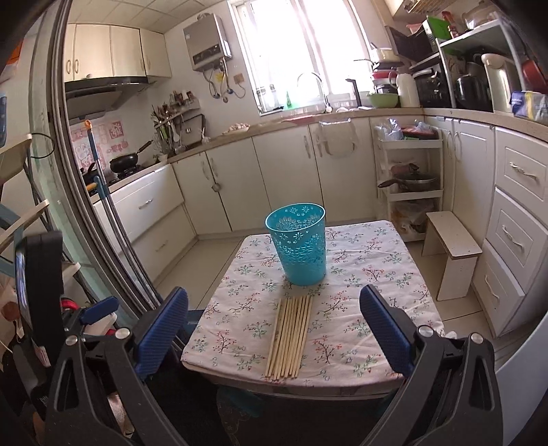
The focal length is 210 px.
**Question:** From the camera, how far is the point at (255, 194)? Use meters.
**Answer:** 1.437 meters

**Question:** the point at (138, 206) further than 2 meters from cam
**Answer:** no

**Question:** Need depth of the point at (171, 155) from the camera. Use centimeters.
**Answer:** 173.1 centimeters

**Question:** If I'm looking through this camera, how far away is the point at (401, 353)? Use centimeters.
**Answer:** 6.3 centimeters

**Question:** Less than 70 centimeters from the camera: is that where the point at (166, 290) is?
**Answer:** no

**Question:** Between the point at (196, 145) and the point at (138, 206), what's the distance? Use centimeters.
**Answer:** 81.8 centimeters

